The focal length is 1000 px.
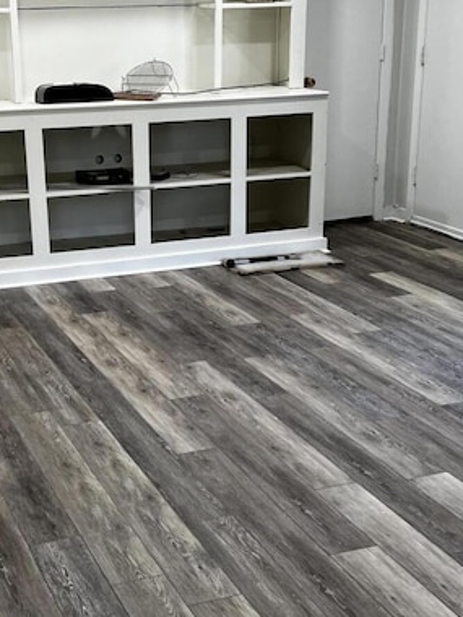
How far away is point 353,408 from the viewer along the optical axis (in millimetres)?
3687

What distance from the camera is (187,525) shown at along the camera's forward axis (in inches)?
112

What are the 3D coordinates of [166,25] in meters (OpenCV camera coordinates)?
(-0.37, -1.62, 5.72)

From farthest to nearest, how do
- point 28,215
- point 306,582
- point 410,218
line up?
point 410,218 > point 28,215 > point 306,582

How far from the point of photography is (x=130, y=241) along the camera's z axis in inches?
222

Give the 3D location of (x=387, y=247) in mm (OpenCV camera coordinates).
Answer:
(924, -361, 6021)

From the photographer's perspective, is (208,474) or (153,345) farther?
(153,345)

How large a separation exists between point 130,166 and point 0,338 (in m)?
1.52

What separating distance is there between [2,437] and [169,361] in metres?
0.96

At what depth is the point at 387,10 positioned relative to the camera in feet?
20.8

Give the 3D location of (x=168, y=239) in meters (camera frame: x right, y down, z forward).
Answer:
(-0.36, -0.39, 5.68)

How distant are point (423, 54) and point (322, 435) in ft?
11.9

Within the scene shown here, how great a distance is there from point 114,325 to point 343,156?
2.52 m

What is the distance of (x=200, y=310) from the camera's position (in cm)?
482

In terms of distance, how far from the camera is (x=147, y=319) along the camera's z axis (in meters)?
4.68

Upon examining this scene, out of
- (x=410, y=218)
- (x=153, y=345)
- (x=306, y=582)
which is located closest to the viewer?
(x=306, y=582)

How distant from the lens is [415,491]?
3074 millimetres

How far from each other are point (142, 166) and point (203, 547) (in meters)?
2.97

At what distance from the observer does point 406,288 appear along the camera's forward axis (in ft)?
17.1

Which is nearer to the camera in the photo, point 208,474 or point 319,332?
point 208,474

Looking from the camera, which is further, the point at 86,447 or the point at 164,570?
the point at 86,447

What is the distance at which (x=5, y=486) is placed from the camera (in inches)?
120

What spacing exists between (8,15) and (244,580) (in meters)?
3.69
